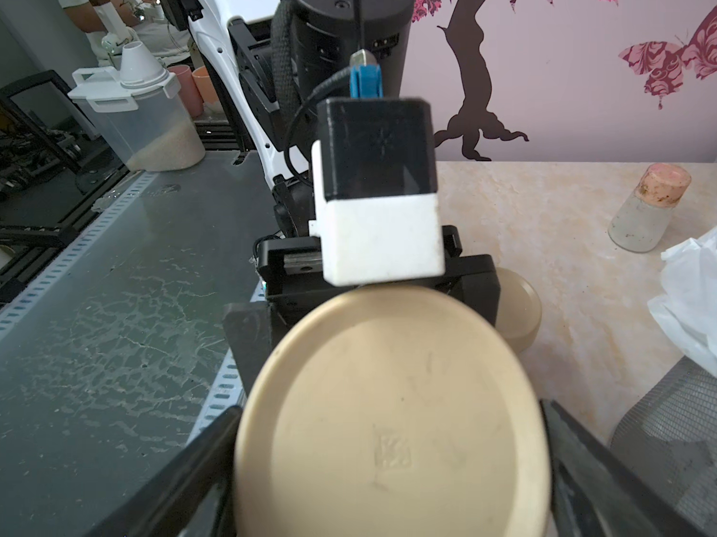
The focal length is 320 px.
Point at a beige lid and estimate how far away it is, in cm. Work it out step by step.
Pixel: (393, 428)
Endpoints: (244, 410), (540, 410)
Span in the image = 540 - 244 = 296 px
Actual span ≈ 7.8 cm
Depth = focal length · actual span / span in the image = 320 · 7.8 / 296 = 8.4 cm
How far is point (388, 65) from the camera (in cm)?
15.5
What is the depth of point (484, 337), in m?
0.09
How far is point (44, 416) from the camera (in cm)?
37.7
